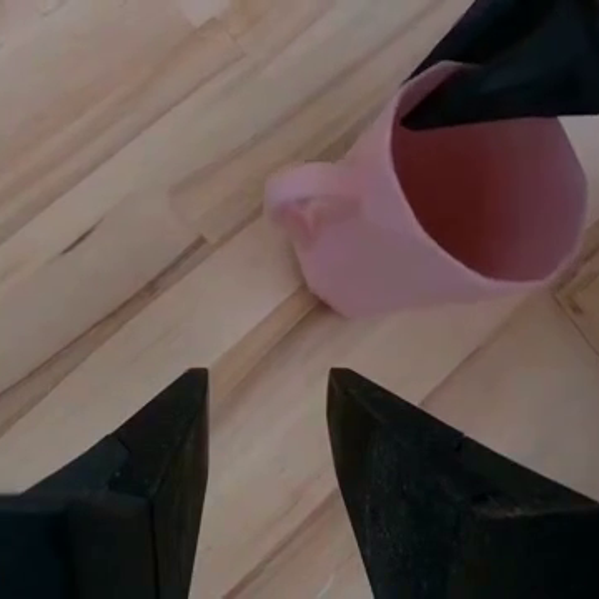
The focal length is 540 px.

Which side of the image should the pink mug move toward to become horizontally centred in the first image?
Left

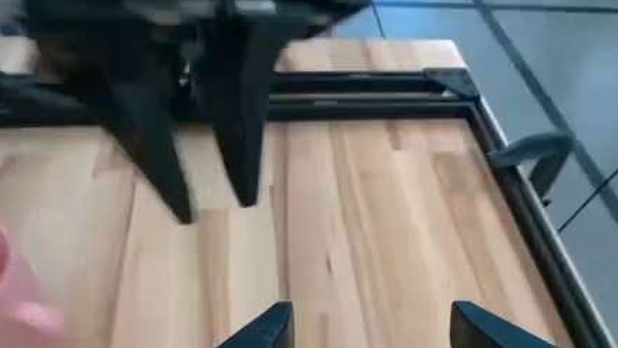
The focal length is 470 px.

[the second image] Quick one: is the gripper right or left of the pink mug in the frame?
Right

